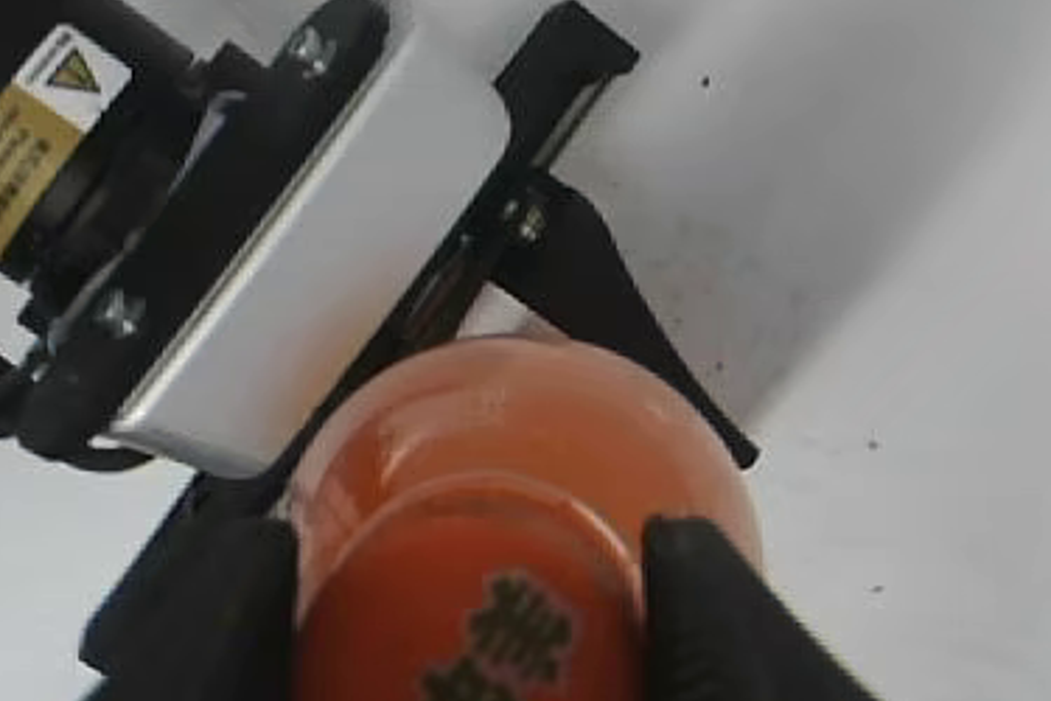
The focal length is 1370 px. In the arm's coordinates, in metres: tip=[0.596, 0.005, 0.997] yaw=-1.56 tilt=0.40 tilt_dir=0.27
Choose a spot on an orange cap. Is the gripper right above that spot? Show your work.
Orange cap: at (475, 693)
Going straight down, the gripper lands at: (475, 623)
Error right in the picture ≈ 0.002 m
Error up in the picture ≈ -0.001 m
Picture right, in the arm's axes = (cos(yaw), sin(yaw)) = (cos(-1.56), sin(-1.56)) = (0.011, -1.000)
Picture up, in the arm's axes = (-sin(yaw), cos(yaw)) = (1.000, 0.011)
Move = error right × picture right + error up × picture up = 0.002 × (0.011, -1.000) + (-0.001) × (1.000, 0.011) = (-0.001, -0.002) m
Goal = tip + move = (0.596, 0.005) + (-0.001, -0.002) = (0.595, 0.003) m
Distance to move = √((-0.001)² + (-0.002)²) = 0.002 m
Lined up (within 0.02 m)? 0.002 < 0.02, so yes
